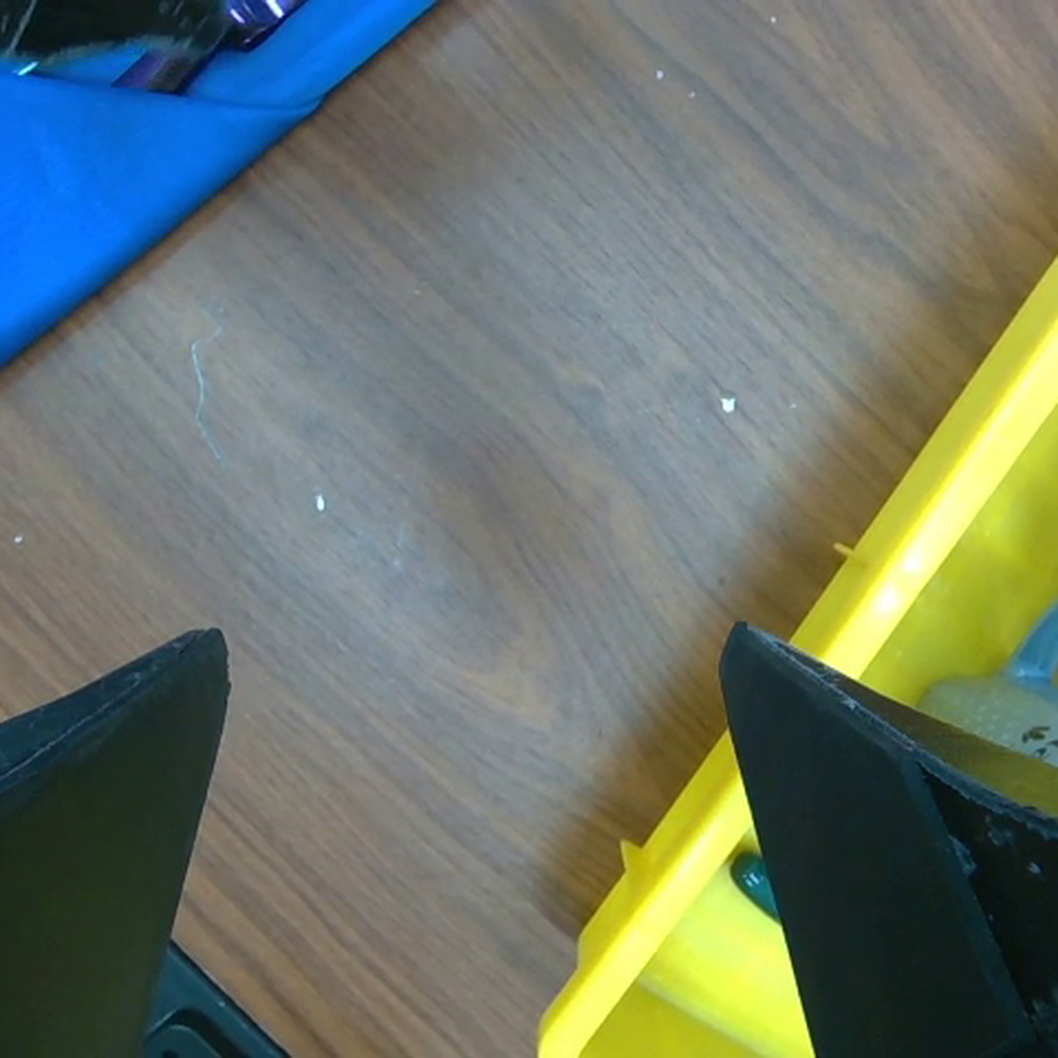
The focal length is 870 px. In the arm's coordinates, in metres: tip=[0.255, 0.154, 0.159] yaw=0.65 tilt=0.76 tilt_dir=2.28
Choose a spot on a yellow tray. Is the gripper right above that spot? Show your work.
Yellow tray: pixel (999, 563)
Going straight down, the gripper lands at: (500, 542)
Gap right in the image ≈ 0.166 m
Gap up in the image ≈ -0.005 m
Image right, in the arm's axes = (cos(yaw), sin(yaw)) = (cos(0.65), sin(0.65)) = (0.796, 0.605)
Image up, in the arm's axes = (-sin(yaw), cos(yaw)) = (-0.605, 0.796)
Move = gap right × image right + gap up × image up = 0.166 × (0.796, 0.605) + (-0.005) × (-0.605, 0.796) = (0.135, 0.096) m
New position = tip + move = (0.255, 0.154) + (0.135, 0.096) = (0.390, 0.250) m
Distance to move = √(0.135² + 0.096²) = 0.166 m
Lined up (within 0.02 m)? 0.166 ≥ 0.02, so no
